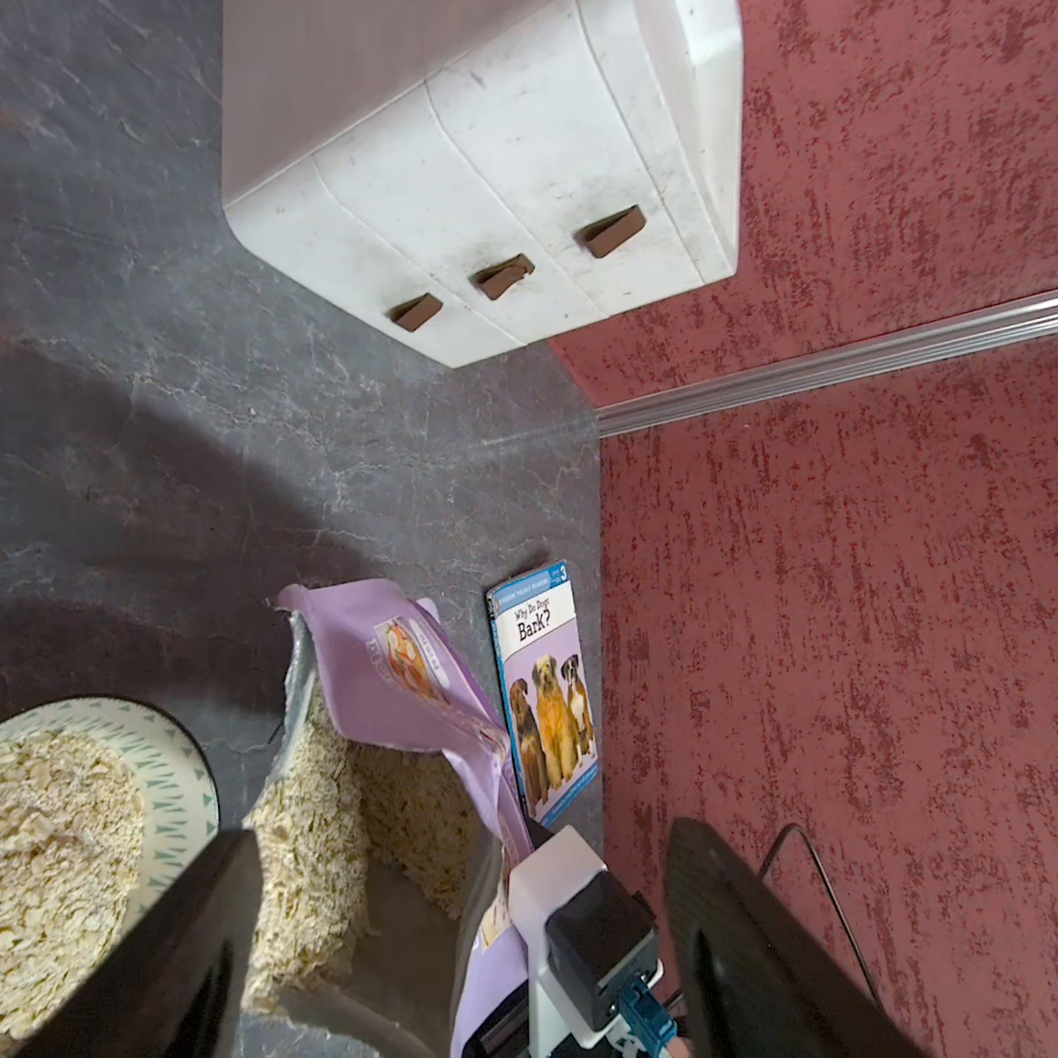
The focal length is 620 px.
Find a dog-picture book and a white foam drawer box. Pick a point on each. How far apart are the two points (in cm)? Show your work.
Dog-picture book: pixel (539, 657), depth ≈ 63.4 cm
White foam drawer box: pixel (479, 125), depth ≈ 30.2 cm
Offset across the image ≈ 32.8 cm
Depth offset = 63.4 - 30.2 = 33.2 cm
Total distance = √(offset across the image² + depth offset²) = √(32.8² + 33.2²) = 46.7 cm
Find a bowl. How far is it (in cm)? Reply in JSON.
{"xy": [156, 748], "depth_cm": 24.6}
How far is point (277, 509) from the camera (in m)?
0.380
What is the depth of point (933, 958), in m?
0.595
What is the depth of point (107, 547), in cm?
28.9
